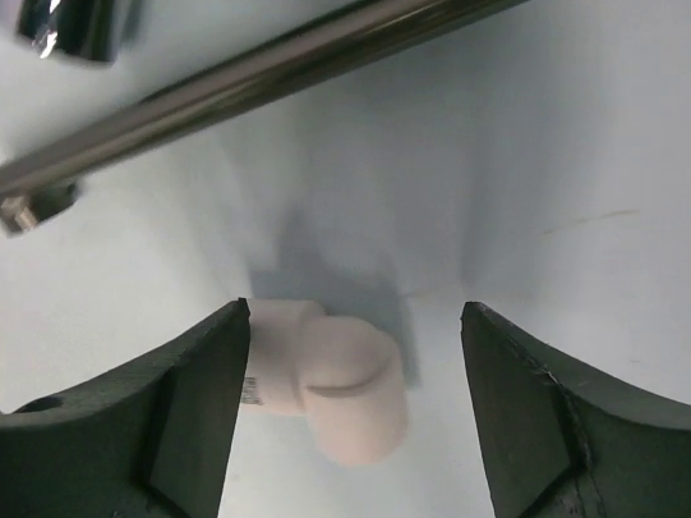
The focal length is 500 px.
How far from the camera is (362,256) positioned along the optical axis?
0.534ft

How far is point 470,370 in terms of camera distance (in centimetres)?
13.4

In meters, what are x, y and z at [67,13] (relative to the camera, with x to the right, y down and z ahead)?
(-0.070, -0.062, 0.126)

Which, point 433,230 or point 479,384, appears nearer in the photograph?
point 479,384

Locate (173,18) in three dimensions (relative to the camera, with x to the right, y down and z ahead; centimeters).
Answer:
(-4.9, -6.8, 14.0)

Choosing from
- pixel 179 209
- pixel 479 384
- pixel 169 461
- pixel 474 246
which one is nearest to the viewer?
pixel 169 461

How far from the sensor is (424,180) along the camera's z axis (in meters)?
0.145

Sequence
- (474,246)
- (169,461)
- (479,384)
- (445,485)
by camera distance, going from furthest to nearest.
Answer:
(445,485), (474,246), (479,384), (169,461)

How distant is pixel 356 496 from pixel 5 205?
179 millimetres

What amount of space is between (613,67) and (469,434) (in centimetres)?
13.2

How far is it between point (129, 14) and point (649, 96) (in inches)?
5.61

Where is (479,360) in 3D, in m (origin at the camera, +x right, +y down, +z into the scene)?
(0.033, 0.025, 0.124)

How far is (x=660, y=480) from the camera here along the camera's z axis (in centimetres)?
5.3

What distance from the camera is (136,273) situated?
196 millimetres

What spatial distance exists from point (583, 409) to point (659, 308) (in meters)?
0.093

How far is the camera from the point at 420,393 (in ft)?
0.599

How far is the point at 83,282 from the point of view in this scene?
20.7 centimetres

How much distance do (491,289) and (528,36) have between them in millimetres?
73

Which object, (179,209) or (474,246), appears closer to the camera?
(474,246)

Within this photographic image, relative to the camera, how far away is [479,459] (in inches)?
7.48

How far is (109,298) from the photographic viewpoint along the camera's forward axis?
0.680 ft

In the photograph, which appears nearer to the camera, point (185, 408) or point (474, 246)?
point (185, 408)

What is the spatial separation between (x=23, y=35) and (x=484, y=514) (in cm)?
22.7
